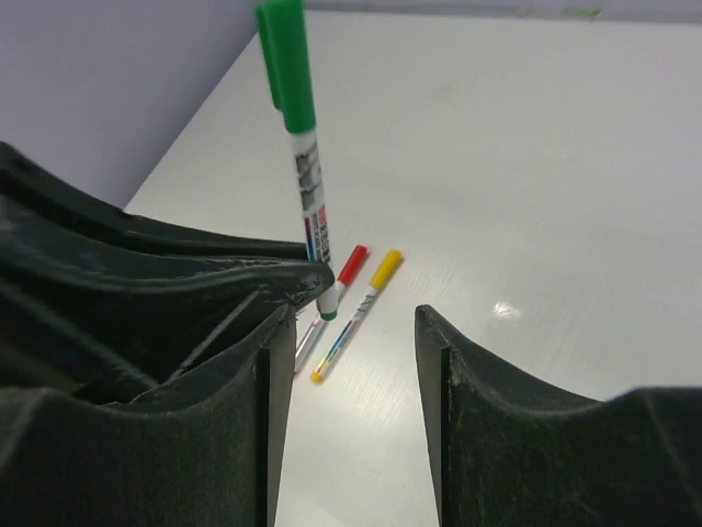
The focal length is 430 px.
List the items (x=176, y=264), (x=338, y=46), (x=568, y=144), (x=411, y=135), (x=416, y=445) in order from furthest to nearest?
(x=338, y=46)
(x=411, y=135)
(x=568, y=144)
(x=416, y=445)
(x=176, y=264)

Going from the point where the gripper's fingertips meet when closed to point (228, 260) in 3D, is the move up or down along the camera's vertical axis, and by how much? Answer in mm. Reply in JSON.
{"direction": "up", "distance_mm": 19}

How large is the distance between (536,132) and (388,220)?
0.542 feet

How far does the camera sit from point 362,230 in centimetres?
44.0

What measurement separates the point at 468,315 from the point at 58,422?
1.137 feet

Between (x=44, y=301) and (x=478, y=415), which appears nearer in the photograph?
(x=478, y=415)

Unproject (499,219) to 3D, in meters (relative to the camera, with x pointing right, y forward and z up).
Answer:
(0.128, 0.388, 0.045)

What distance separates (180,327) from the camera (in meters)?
0.143

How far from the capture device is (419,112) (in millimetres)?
481

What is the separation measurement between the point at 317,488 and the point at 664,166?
38.9 cm

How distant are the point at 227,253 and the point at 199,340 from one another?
0.035 meters

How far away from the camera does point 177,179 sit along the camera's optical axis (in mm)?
598

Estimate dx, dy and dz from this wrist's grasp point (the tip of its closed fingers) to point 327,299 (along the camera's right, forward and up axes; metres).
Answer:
(-0.013, 0.048, 0.002)

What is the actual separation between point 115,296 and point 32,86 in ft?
1.839

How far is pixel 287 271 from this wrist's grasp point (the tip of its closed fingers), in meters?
0.036

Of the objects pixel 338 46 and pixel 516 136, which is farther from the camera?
pixel 338 46

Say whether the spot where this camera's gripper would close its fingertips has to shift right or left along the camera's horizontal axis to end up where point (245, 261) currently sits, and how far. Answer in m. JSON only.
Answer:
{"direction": "left", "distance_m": 0.041}

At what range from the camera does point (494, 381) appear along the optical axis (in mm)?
82

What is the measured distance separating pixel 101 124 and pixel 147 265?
574 mm

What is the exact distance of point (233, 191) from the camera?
54.2 centimetres

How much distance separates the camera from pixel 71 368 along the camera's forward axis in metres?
0.117

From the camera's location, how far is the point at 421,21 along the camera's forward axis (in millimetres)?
547

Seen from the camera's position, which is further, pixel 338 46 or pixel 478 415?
pixel 338 46

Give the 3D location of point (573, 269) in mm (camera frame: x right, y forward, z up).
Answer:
(173, 345, 0)

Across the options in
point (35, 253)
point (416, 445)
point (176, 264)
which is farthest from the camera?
point (416, 445)

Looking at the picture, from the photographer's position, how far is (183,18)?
0.624 m

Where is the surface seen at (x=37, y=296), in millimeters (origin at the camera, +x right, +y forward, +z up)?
(-81, 108, -7)
